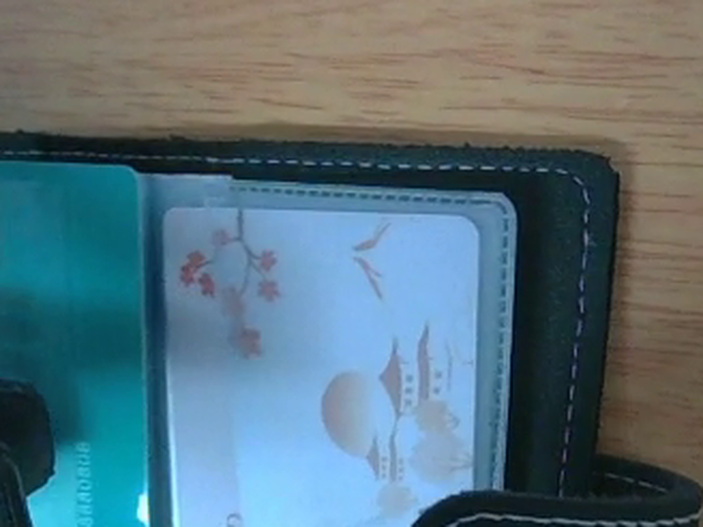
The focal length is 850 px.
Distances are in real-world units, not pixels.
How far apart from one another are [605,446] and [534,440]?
1.1 cm

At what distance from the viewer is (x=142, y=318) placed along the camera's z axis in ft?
0.451

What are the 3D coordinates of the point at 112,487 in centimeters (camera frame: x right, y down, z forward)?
(-4.0, 3.8, 14.2)

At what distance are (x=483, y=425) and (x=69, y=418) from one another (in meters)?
0.072

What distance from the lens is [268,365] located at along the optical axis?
128mm

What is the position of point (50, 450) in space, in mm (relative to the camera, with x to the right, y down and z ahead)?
(-49, 31, 140)

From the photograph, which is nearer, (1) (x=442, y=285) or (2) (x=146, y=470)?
(1) (x=442, y=285)

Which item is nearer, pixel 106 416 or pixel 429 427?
pixel 429 427

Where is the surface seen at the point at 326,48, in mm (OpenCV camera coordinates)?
(-3, -32, 130)

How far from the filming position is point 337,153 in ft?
0.416

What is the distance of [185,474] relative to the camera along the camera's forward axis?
0.138 m

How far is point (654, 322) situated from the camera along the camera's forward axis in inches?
4.33

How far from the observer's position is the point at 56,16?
153 mm

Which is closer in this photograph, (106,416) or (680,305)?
(680,305)

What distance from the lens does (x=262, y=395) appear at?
12.9 cm

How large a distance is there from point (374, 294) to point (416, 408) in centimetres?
1.7

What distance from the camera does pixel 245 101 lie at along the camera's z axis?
5.40 inches

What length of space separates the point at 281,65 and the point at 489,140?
35 mm

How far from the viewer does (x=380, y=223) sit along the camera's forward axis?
118 millimetres

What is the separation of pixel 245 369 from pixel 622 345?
0.185 feet

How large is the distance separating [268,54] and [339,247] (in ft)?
0.112
